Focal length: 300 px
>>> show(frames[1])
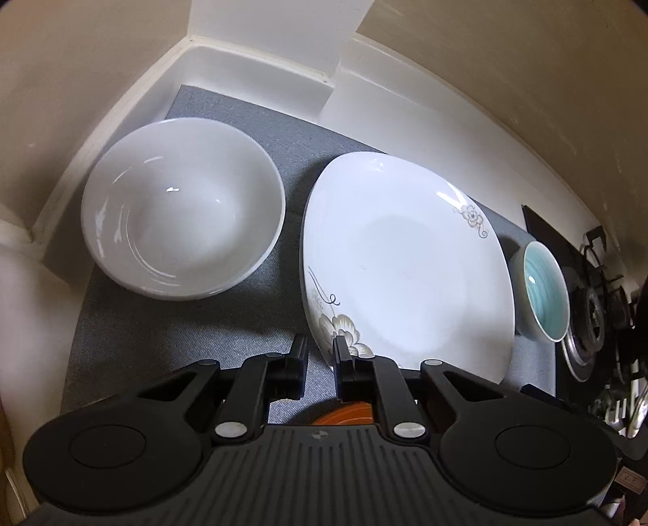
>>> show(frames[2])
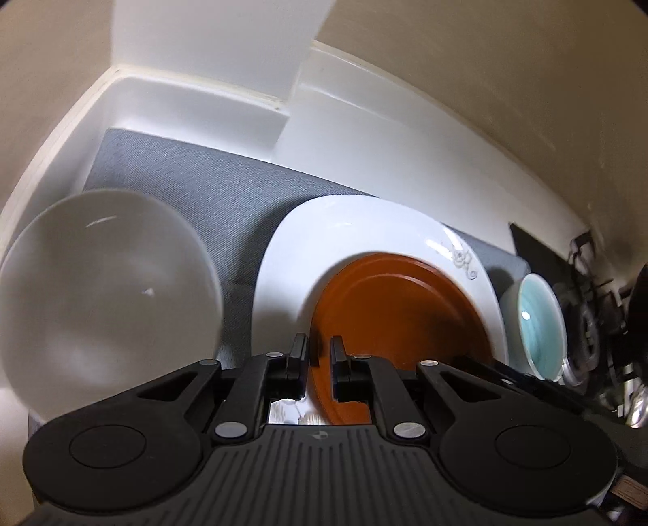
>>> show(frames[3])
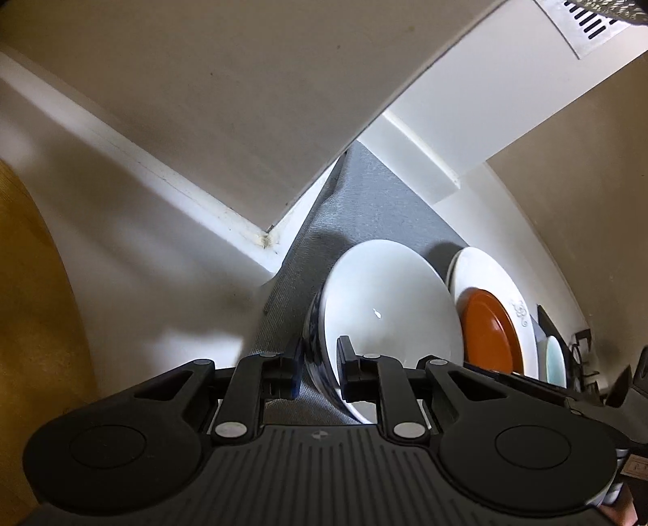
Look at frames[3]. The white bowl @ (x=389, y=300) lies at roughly 18.7 cm from the camera.
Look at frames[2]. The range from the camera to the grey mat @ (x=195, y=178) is 19.7 cm.
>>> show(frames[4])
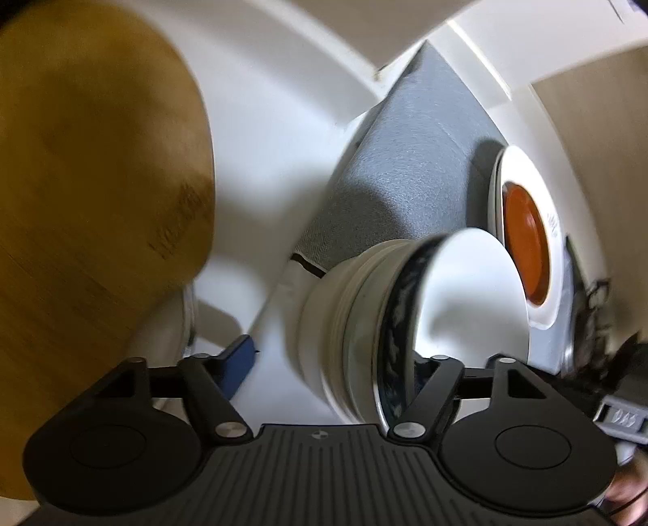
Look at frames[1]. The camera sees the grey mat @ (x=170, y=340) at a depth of 17.2 cm.
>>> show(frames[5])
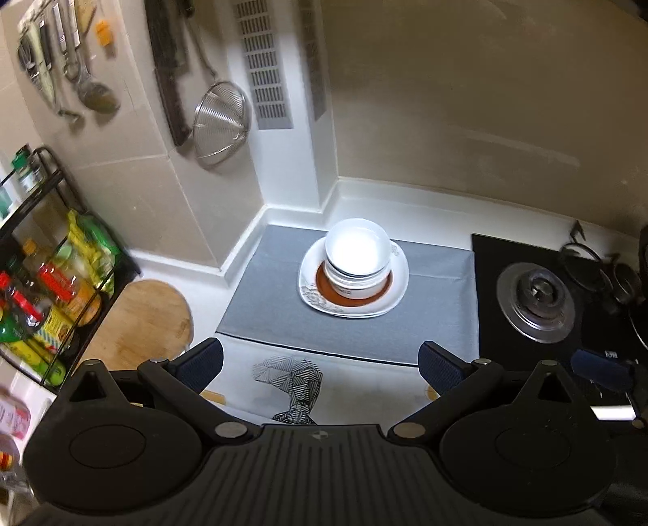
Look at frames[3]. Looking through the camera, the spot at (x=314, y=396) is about 18.4 cm away.
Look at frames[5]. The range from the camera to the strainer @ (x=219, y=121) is 43.7 cm.
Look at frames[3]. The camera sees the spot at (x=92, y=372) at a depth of 11.9 cm.
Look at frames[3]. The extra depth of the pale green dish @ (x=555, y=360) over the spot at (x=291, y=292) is 17.3 cm.
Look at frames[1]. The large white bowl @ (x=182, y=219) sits 18.6 cm from the camera.
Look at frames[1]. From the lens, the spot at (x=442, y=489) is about 4.2 cm away.
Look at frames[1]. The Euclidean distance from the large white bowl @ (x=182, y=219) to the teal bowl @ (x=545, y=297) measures 41.1 cm.
